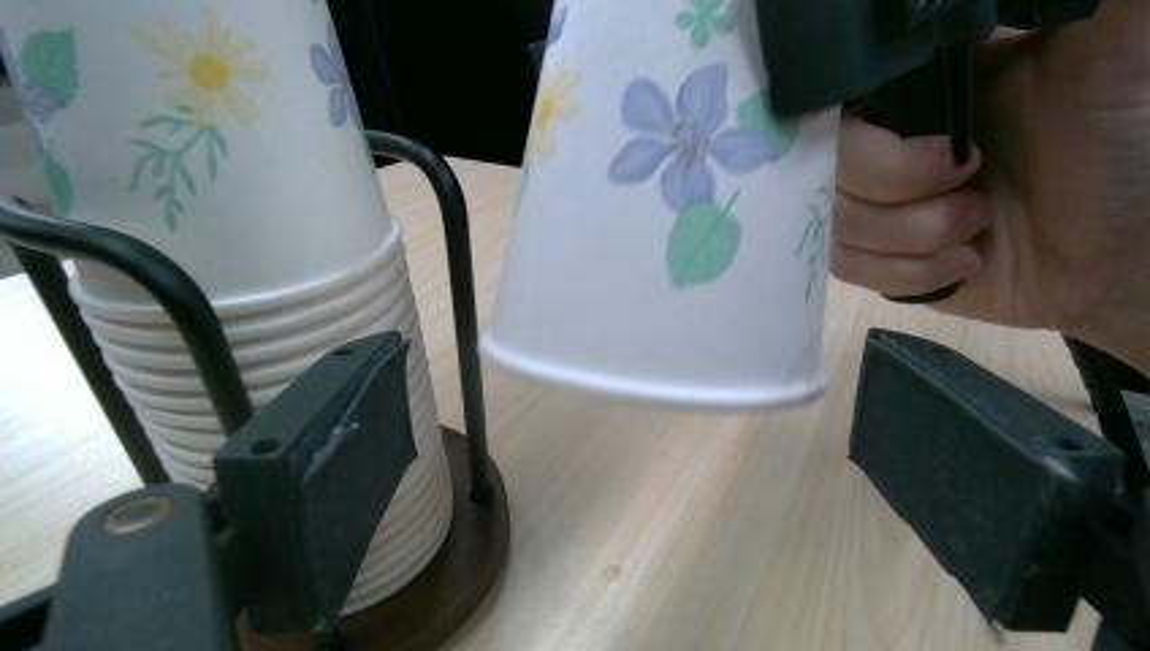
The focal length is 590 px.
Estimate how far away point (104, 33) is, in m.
0.097
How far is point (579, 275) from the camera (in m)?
0.096
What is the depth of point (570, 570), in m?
0.193
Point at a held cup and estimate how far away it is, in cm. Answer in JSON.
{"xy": [679, 231], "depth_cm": 9.2}
